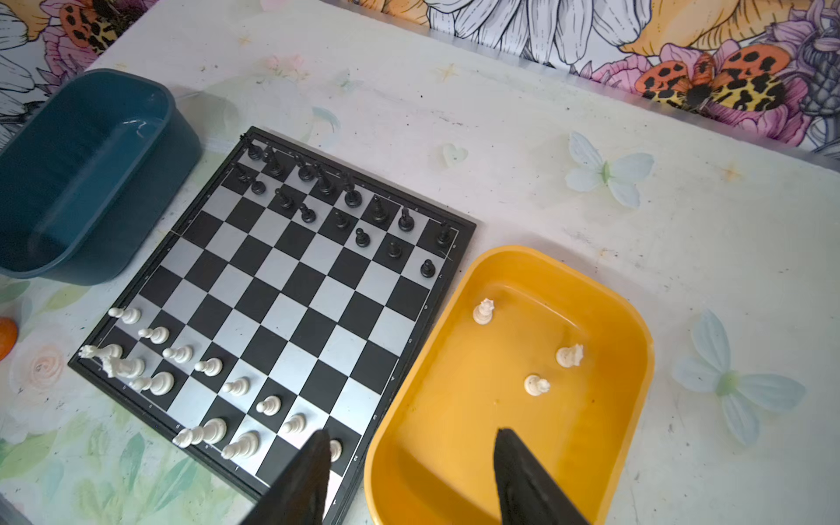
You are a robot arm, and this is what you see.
Between saying the board seen at <290, 290> is on the photo's right and saying it is on the photo's left, which is accurate, the first or the second?
the second
Were the photo reflected across its vertical midline, where would the board seen at <290, 290> end up, right or left?
right
